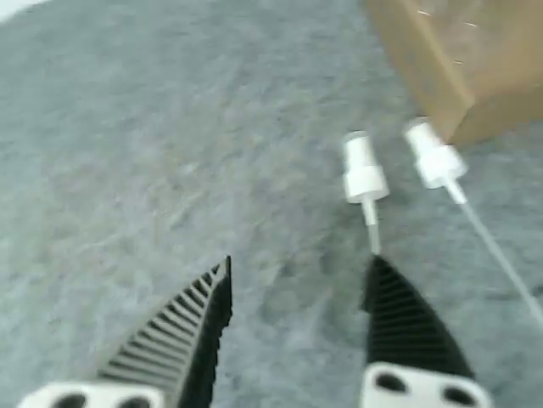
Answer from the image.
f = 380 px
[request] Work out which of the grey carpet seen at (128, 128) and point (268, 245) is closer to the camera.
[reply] Point (268, 245)
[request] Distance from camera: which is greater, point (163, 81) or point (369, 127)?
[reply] Point (163, 81)
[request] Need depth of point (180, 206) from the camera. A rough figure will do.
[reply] Approximately 25cm
